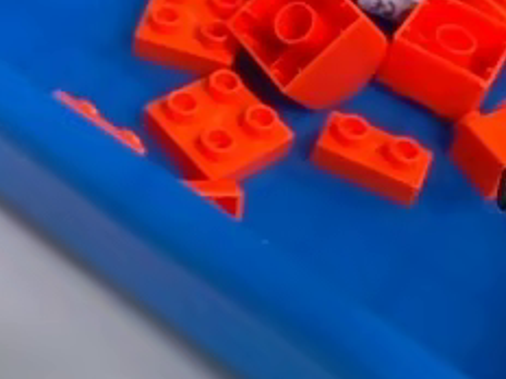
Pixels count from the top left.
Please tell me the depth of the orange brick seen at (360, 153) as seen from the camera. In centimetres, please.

Around 23.3 centimetres

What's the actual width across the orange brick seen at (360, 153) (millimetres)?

Around 17 millimetres

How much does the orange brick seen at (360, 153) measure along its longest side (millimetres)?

Around 30 millimetres

